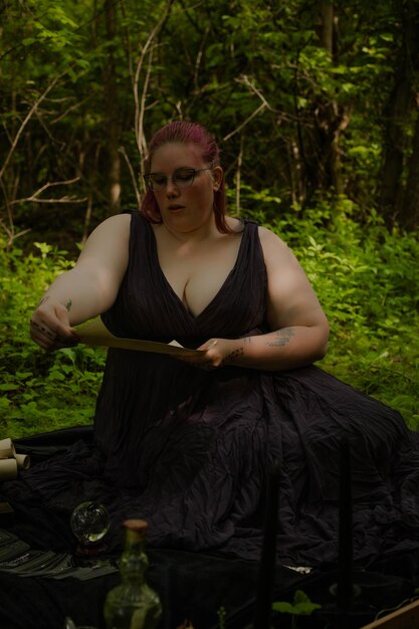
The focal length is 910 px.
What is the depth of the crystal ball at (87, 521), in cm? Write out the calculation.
Endpoints: (90, 501), (90, 545)
True size: about 13.3 cm
Size in pixels = 545 - 501 = 44 px
Distance from the camera = focal length * true size / size in pixels = 910 * 13.3 / 44 = 275.1 cm
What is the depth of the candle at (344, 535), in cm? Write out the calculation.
Endpoints: (345, 438), (344, 610)
True size: about 27.3 cm
Size in pixels = sqrt((345 - 344)^2 + (610 - 438)^2) = 172 px
Distance from the camera = focal length * true size / size in pixels = 910 * 27.3 / 172 = 144.4 cm
